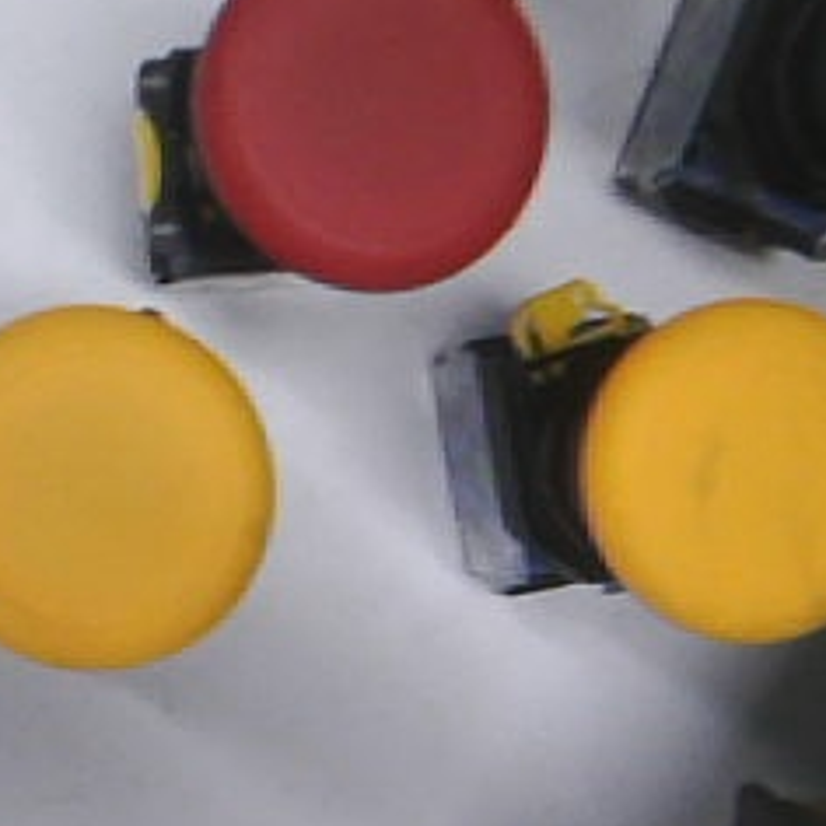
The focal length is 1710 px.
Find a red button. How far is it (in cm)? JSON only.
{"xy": [372, 85], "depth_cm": 18.0}
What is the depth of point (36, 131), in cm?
24.9
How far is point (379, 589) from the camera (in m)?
0.26
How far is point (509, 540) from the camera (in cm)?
24.0
